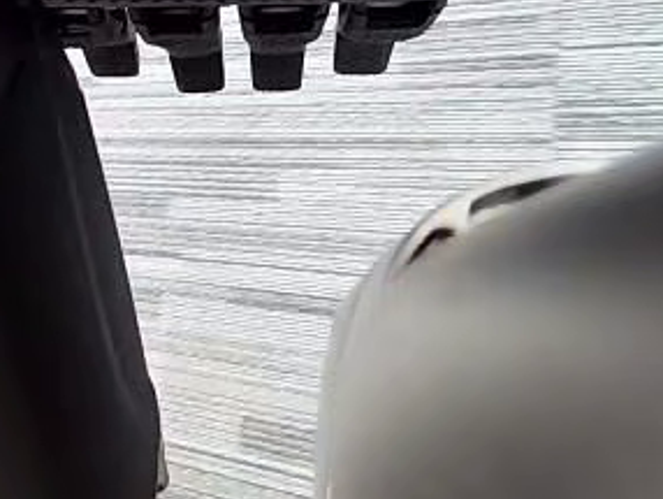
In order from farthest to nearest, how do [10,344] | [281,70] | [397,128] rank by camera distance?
[397,128], [281,70], [10,344]

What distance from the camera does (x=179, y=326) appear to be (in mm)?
661

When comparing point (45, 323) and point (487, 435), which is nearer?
point (45, 323)

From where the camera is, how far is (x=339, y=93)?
63.9cm

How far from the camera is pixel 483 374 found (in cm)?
16.2

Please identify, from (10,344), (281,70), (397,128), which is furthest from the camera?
(397,128)

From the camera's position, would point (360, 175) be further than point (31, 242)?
Yes

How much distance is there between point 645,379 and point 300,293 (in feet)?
1.62

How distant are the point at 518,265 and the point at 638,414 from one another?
5.1 centimetres

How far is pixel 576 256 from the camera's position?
0.18m

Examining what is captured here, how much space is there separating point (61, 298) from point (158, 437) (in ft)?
0.10

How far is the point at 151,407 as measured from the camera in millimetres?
84

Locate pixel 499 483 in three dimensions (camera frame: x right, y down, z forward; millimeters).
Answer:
(33, 47, 156)

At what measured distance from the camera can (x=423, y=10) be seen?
0.332 feet

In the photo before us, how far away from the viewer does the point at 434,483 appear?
153 millimetres

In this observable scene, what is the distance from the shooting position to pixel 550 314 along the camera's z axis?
167mm

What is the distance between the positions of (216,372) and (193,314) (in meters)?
0.06

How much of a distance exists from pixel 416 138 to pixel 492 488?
480 mm

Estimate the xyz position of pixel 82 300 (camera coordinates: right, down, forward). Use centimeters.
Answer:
(-2.2, 0.5, 5.9)

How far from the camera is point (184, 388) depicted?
65.3cm

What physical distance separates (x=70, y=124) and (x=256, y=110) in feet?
2.01

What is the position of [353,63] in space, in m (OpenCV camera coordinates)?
(0.004, -0.036, 0.137)

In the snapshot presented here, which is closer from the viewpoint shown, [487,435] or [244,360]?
[487,435]
